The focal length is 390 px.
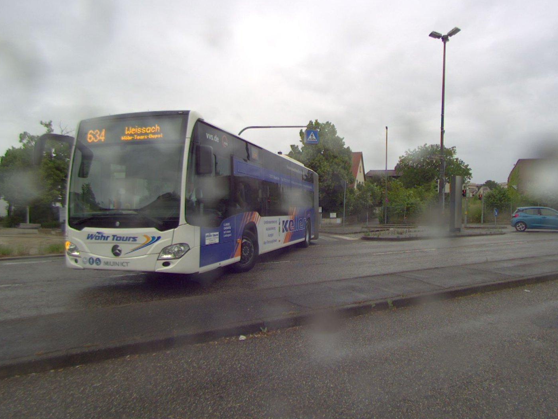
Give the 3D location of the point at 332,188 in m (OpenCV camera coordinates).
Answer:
(6.17, -2.29, 44.92)

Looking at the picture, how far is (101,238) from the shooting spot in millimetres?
6756

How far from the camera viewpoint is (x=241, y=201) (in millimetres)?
8011

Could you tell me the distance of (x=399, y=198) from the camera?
47840mm

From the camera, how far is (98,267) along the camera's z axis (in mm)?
6476

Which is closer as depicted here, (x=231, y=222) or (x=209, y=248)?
(x=209, y=248)

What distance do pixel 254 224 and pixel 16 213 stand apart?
66.4 m

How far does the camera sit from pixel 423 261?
967 centimetres

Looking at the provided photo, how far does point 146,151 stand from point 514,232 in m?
19.7

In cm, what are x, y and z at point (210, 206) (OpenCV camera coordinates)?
(-116, -5, 659)

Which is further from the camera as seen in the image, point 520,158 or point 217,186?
point 520,158

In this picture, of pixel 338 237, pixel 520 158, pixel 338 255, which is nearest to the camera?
pixel 338 255

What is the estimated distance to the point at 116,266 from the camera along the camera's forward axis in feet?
21.2

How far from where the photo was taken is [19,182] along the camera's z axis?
35133 mm

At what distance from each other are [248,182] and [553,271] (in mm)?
6572

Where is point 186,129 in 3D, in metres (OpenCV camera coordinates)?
(-1.55, -1.29, 6.55)

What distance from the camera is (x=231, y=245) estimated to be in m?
7.51

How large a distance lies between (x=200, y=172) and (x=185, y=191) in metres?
0.39

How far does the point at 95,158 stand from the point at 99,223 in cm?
128

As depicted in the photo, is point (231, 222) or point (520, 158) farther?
point (520, 158)

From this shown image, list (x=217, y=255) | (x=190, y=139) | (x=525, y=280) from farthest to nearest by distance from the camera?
(x=525, y=280) > (x=217, y=255) > (x=190, y=139)

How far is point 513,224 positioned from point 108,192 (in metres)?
24.7

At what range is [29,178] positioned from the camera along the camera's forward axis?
35059mm
